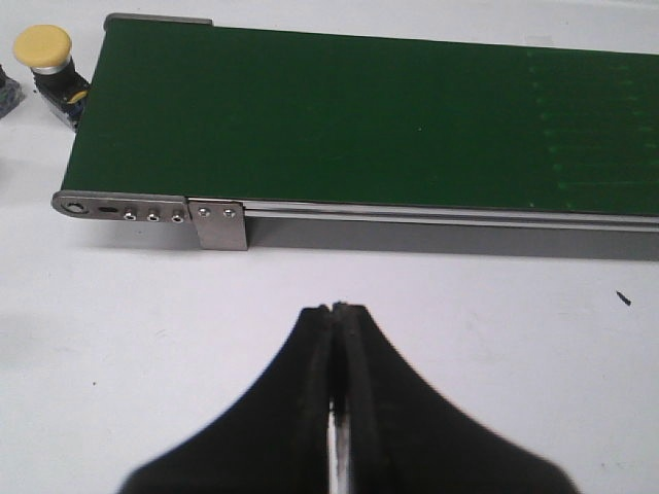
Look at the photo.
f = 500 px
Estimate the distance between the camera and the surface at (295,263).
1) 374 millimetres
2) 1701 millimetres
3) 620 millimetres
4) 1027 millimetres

1

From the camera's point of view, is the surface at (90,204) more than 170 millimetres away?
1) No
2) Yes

2

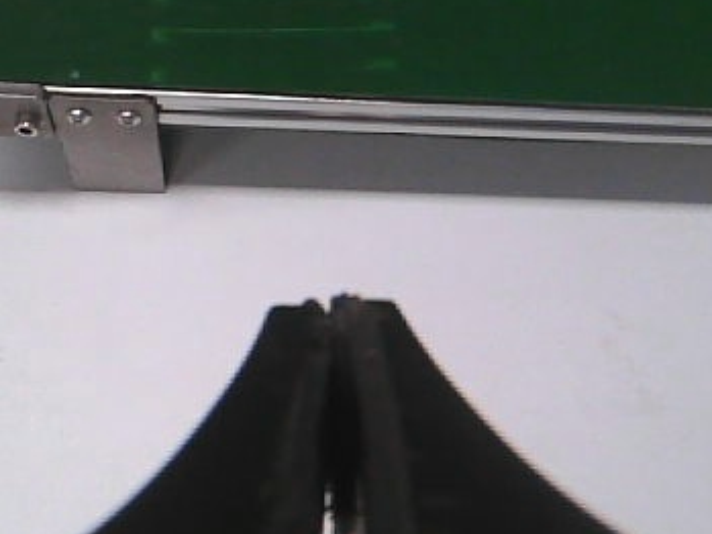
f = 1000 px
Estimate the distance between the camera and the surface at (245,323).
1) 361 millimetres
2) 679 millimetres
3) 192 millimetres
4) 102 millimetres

1

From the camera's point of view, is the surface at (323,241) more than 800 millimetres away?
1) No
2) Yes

1

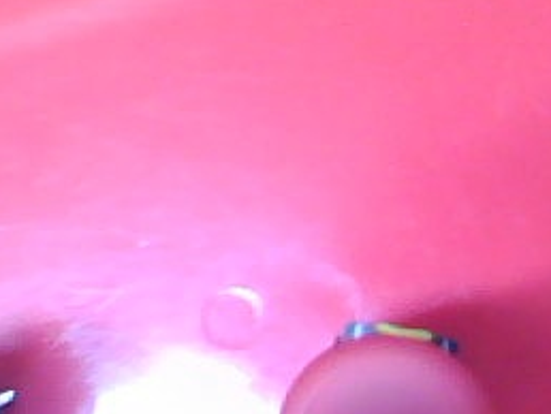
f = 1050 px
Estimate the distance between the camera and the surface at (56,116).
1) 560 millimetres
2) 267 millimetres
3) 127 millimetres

2

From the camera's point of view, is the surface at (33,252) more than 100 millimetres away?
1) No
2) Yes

2

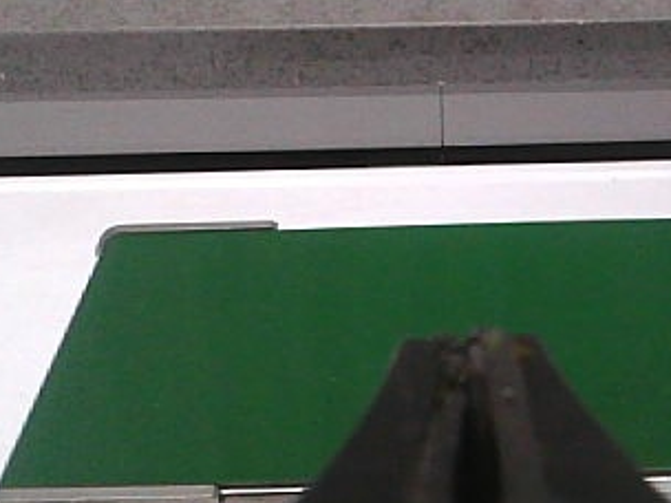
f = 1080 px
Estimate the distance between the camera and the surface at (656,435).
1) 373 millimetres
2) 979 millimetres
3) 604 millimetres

1

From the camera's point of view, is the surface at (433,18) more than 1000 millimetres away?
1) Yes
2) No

2

